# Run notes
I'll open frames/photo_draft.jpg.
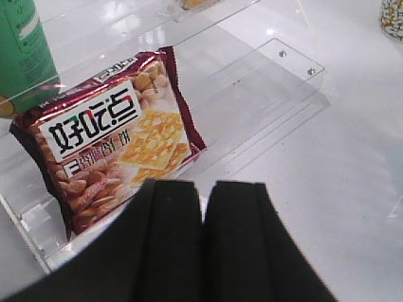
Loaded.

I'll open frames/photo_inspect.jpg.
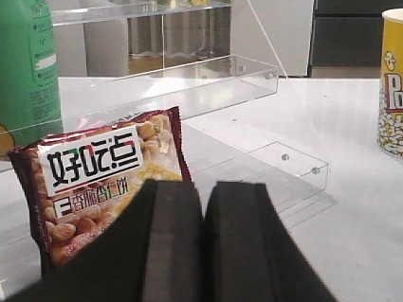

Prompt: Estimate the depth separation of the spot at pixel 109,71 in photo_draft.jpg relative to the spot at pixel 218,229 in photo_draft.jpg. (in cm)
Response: Around 29.1 cm

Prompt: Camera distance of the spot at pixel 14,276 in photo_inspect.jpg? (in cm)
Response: Around 40.4 cm

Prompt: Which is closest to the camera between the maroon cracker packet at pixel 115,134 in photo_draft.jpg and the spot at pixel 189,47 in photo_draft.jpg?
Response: The maroon cracker packet at pixel 115,134 in photo_draft.jpg

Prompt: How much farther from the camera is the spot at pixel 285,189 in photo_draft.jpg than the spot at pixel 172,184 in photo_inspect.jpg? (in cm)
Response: 33.8 cm

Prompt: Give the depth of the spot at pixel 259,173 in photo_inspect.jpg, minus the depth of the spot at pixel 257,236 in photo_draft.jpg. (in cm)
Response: 47.5 cm

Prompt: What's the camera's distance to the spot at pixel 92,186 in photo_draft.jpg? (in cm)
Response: Around 38.9 cm

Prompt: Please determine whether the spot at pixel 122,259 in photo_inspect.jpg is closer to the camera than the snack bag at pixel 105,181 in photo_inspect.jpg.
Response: Yes

